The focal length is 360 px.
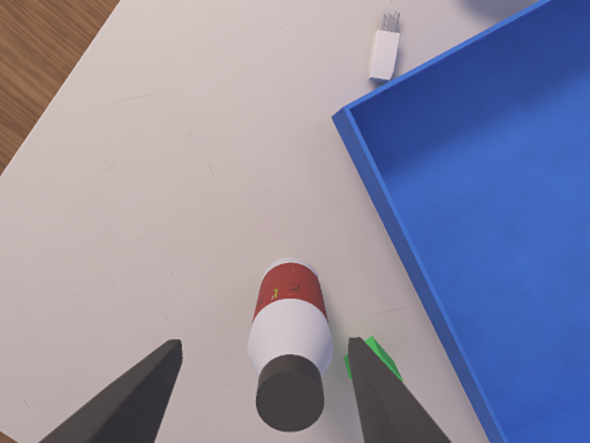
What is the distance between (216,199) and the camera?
0.283 meters

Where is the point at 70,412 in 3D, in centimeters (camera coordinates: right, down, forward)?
(-19.5, 16.6, 31.7)

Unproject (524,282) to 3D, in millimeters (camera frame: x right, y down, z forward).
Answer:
(186, 49, 295)

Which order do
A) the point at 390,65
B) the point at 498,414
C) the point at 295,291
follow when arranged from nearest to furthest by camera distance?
the point at 295,291
the point at 390,65
the point at 498,414

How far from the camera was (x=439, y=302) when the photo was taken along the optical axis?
0.233 m

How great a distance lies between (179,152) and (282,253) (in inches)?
4.37

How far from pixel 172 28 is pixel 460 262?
0.918 ft

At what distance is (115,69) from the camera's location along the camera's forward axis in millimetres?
265

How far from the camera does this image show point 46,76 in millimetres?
1061

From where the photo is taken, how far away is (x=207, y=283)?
0.296m

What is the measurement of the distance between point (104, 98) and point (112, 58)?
0.029 m

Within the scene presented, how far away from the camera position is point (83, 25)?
3.401ft

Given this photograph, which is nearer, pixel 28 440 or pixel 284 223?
pixel 284 223

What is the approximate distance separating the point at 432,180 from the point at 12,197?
1.063 feet

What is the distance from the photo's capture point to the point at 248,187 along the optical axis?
11.09 inches

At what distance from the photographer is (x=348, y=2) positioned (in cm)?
25.8

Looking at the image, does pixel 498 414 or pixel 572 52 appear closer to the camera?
pixel 572 52
